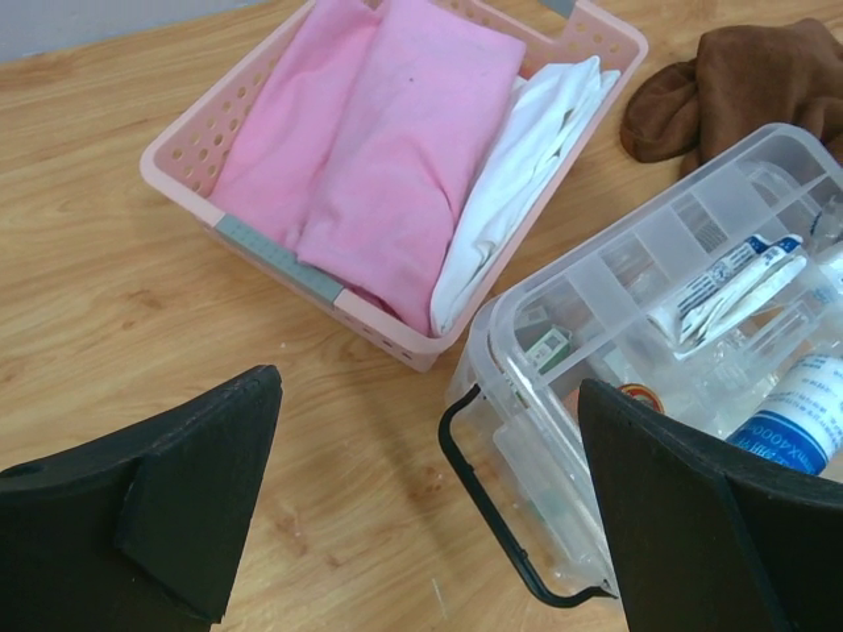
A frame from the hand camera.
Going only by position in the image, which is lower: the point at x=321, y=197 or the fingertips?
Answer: The fingertips.
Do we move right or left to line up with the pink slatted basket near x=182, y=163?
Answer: Left.
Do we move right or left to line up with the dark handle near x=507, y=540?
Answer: Right.
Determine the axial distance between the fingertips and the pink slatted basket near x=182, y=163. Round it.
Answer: About 0.19 m.
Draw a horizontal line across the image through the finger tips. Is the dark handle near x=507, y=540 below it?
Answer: Yes.
